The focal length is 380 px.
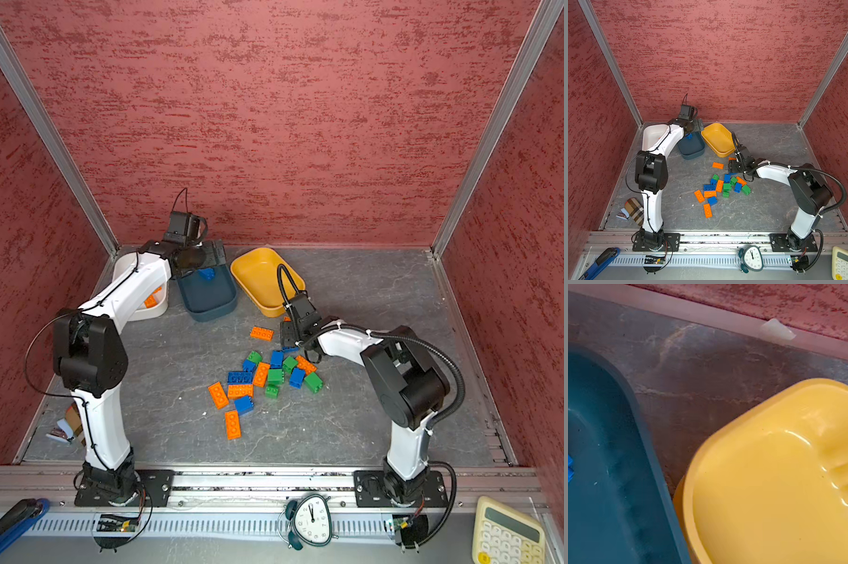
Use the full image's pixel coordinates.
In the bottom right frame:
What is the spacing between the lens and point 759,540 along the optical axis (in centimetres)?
29.3

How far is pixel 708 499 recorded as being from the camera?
0.285 metres

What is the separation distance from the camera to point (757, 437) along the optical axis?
31.3 cm

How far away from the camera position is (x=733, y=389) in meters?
0.327

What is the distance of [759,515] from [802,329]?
0.616 feet

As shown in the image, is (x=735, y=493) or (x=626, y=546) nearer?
(x=626, y=546)

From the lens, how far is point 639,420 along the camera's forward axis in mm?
218

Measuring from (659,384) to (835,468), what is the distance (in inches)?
6.10

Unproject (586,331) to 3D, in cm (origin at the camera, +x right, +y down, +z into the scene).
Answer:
(-9.6, -6.7, 29.2)

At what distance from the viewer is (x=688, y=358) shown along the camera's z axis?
0.318 metres

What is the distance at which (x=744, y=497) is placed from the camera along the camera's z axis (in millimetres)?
298

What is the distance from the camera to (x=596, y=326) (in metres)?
0.296

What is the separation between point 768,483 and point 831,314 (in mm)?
167

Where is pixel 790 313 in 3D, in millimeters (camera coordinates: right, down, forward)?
(73, -94, 377)

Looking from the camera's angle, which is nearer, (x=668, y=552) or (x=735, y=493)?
(x=668, y=552)

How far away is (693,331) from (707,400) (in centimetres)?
5.8

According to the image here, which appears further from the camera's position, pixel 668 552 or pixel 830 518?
pixel 830 518
